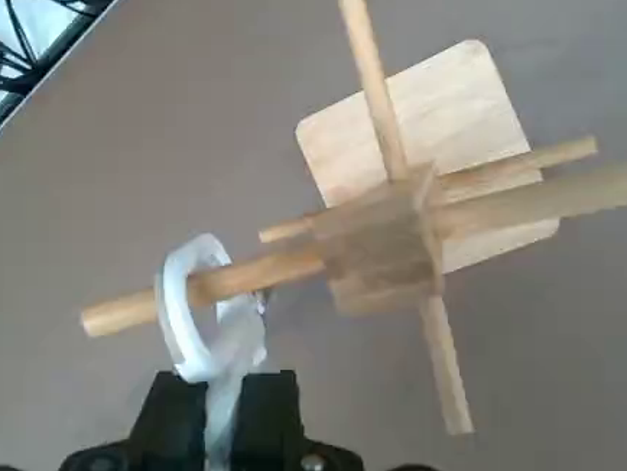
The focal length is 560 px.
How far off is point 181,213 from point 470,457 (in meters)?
0.326

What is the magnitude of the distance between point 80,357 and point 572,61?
51.5 cm

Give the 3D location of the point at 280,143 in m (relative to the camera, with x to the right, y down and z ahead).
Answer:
(-0.028, -0.078, 0.476)

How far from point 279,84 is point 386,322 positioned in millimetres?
220

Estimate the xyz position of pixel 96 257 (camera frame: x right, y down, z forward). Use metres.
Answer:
(-0.215, 0.022, 0.535)

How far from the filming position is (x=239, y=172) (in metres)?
0.489

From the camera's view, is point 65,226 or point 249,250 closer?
point 249,250

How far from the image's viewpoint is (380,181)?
17.76 inches

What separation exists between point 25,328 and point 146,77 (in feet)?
0.977

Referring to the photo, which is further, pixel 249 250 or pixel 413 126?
pixel 249 250

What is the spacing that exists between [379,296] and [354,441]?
1.334ft

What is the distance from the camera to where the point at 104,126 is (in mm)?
511

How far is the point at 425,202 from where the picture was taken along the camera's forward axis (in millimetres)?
141

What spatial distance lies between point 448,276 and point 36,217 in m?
0.401

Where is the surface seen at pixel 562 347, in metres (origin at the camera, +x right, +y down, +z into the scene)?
(0.192, 0.086, 0.451)

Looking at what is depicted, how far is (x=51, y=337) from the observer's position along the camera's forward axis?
56.2 cm

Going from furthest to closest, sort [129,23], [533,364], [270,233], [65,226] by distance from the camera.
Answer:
[65,226] > [129,23] > [533,364] > [270,233]

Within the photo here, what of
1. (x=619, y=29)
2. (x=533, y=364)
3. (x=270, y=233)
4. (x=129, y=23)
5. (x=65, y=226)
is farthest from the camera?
(x=65, y=226)

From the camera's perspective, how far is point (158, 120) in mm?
499

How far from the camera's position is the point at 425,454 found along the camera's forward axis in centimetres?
49.0

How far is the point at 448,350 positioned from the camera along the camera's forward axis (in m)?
0.232

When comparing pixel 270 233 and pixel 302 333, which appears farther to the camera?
pixel 302 333

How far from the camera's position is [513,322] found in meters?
0.457
